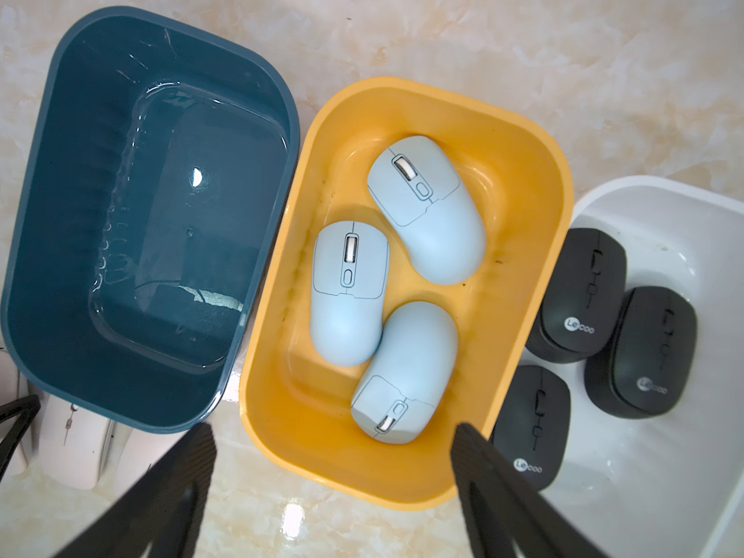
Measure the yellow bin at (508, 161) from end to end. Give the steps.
True size ≈ 24.3 cm
Edge pixels: (332, 487), (465, 97)
Size in the image = √((465 − 332)² + (487 − 97)²) = 412 px
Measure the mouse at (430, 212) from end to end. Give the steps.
True size ≈ 10.7 cm
Edge pixels: (391, 145), (469, 277)
Size in the image = √((469 − 391)² + (277 − 145)²) = 153 px
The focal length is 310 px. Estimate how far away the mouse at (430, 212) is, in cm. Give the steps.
Depth = focal length × true size / size in the image = 310 × 10.7 / 153 = 21.7 cm
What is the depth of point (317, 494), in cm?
28.1
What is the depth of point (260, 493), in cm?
28.3
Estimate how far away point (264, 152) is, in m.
0.250
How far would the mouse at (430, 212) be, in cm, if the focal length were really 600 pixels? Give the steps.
Depth = focal length × true size / size in the image = 600 × 10.7 / 153 = 42.0 cm
